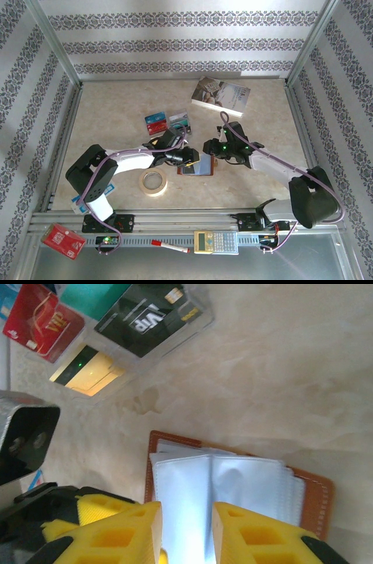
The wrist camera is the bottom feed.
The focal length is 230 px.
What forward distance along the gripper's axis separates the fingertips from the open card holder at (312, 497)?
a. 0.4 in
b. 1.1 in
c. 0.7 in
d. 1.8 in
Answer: b. 1.1 in
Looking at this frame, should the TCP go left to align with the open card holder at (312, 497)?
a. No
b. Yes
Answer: a. No
